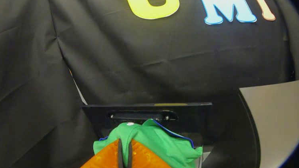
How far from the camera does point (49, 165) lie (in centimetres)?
45.1

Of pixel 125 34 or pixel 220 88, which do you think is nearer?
pixel 125 34

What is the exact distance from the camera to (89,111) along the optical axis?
1.146 ft

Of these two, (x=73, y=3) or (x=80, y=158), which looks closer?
(x=73, y=3)

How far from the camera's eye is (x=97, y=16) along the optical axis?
578 mm

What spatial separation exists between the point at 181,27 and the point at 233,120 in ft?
2.709

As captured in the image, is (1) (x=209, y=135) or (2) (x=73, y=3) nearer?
(2) (x=73, y=3)

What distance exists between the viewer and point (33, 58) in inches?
18.33

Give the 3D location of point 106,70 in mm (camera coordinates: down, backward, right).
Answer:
(-86, -705, -245)

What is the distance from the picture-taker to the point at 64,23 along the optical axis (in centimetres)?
56.4

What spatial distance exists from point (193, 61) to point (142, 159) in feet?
2.215

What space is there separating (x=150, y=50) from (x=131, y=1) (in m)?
0.343

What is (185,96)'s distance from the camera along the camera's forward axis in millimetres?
765

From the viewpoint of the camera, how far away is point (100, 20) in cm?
59.0

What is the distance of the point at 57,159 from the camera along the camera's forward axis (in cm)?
51.3

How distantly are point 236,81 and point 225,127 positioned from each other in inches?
16.73

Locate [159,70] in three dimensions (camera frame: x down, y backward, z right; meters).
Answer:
(-0.085, -0.715, 0.057)
